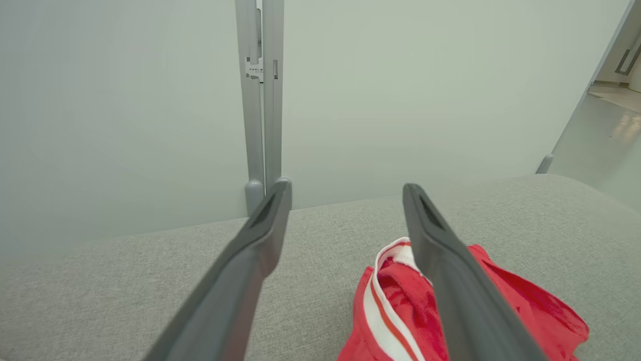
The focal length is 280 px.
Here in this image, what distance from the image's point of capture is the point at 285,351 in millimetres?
220

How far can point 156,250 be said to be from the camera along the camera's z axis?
0.30 metres

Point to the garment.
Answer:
[395,300]

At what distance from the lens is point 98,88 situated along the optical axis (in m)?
0.47

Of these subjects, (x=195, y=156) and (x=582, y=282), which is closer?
(x=582, y=282)

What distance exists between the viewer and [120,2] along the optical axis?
0.41 metres

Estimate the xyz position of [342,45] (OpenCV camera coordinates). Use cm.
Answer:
(4.4, -26.6, 53.8)

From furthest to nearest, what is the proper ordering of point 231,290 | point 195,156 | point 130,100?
point 195,156, point 130,100, point 231,290

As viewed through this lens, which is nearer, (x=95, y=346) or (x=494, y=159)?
(x=95, y=346)

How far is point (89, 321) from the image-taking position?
23.0 centimetres

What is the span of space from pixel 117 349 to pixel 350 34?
0.56 metres

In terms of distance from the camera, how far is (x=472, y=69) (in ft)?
2.15

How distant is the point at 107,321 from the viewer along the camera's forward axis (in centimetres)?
23.1

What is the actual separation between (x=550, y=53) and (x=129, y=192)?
108.0 centimetres

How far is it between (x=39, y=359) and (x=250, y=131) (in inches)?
17.74

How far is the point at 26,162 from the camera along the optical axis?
19.40 inches

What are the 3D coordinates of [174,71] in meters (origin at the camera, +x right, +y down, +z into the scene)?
(-0.250, -0.188, 0.486)

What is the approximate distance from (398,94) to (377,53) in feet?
0.36
